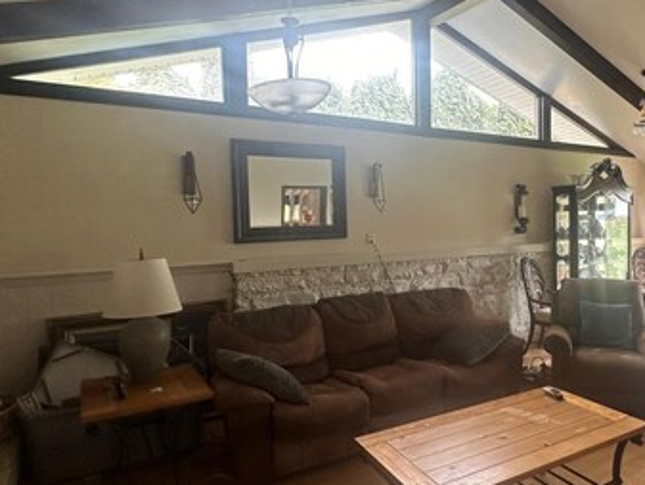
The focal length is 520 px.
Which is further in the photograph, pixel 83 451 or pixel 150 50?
pixel 150 50

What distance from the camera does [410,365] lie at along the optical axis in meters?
3.72

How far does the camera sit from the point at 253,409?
3.04 metres

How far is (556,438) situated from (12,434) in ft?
9.98

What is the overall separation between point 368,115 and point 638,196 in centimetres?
433

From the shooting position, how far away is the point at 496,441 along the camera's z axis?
2.33 meters

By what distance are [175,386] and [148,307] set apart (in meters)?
0.48

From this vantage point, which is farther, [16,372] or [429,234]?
[429,234]

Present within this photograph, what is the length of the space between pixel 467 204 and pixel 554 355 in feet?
6.11

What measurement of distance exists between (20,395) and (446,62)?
434cm

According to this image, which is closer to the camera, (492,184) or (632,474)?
(632,474)

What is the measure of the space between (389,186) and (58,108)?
2451 mm

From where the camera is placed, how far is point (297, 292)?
434cm

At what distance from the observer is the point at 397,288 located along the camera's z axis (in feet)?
15.5

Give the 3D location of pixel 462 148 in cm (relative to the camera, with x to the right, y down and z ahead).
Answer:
(141, -94, 503)

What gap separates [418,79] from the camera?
15.8 feet

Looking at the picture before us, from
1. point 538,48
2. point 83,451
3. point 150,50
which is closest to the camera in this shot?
point 83,451

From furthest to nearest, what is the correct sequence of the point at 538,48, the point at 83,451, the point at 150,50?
the point at 538,48 > the point at 150,50 > the point at 83,451

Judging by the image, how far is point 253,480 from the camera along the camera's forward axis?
3062 millimetres

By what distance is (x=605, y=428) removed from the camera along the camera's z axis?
2304 millimetres

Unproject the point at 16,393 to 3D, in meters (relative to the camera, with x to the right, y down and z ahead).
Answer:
(-1.81, 0.93, 3.70)

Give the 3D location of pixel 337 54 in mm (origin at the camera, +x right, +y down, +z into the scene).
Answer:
(167, -1607, 4527)

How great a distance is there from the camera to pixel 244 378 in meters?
3.20
